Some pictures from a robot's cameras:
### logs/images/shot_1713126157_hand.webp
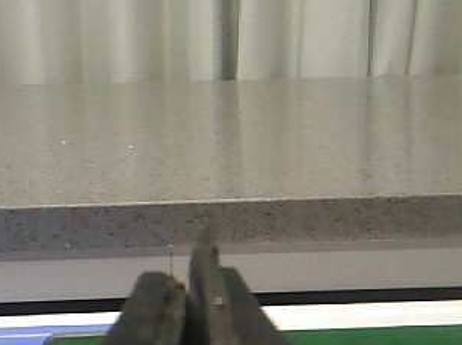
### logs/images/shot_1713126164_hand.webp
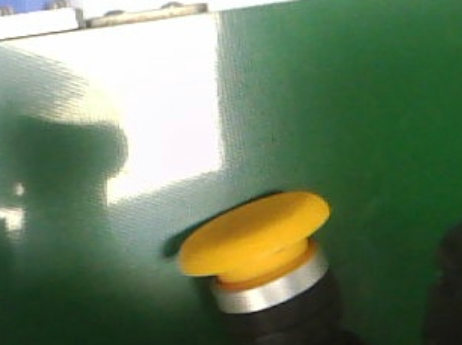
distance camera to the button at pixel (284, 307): 18.3 cm
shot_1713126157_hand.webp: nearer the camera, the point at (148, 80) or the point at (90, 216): The point at (90, 216)
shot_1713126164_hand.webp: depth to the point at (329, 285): 19.0 cm
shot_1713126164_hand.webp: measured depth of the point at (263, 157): 20.0 cm
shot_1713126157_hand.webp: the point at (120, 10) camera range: 117.2 cm
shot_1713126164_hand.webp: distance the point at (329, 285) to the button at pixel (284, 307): 1.5 cm
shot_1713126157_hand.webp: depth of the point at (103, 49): 119.9 cm
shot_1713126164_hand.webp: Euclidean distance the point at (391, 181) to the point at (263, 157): 3.6 cm
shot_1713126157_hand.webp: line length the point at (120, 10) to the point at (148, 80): 12.8 cm
